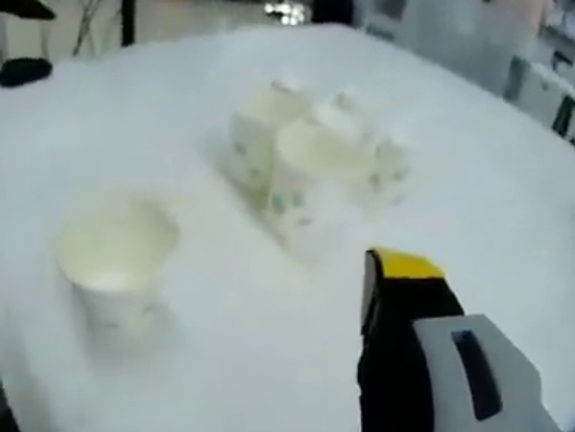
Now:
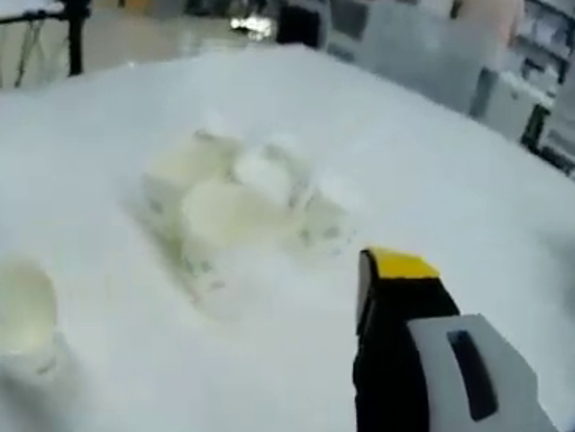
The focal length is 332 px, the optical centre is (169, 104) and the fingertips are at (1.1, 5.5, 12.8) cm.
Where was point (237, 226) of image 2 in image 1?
[323, 162]
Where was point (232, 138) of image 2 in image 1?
[302, 92]
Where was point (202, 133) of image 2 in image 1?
[277, 84]
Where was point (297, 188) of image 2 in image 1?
[367, 136]
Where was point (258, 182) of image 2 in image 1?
[335, 126]
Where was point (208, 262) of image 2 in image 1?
[300, 195]
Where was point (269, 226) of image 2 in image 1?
[347, 166]
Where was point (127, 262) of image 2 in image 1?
[211, 205]
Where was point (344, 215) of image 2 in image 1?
[410, 160]
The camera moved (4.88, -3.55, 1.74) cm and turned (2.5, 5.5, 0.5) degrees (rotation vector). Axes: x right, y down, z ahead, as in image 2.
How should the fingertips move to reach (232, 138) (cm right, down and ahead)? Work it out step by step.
Same point in image 1: (302, 92)
Lens distortion: too large to triangulate
Depth by eye ≈ 33.6 cm
Right of the camera = (x − centre x) × depth ÷ focal length = (232 − 169) × 33.6 ÷ 332 = 6.4 cm
Down from the camera = (y − centre y) × depth ÷ focal length = (138 − 104) × 33.6 ÷ 332 = 3.4 cm
From the fingertips = (right, down, depth) − fingertips = (6.4, 3.4, 33.6) − (1.1, 5.5, 12.8) = (5.3, -2.1, 20.8) cm
Between the fingers? no
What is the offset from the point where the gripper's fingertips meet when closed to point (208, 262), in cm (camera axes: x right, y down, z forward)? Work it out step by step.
Same point in image 1: (300, 195)
Lens distortion: too large to triangulate
Depth by eye ≈ 22.1 cm
Right of the camera ≈ 2.8 cm
Down from the camera ≈ 11.4 cm
From the fingertips = (right, down, depth) − fingertips = (2.8, 11.4, 22.1) − (1.1, 5.5, 12.8) = (1.7, 5.9, 9.3) cm
Between the fingers? no
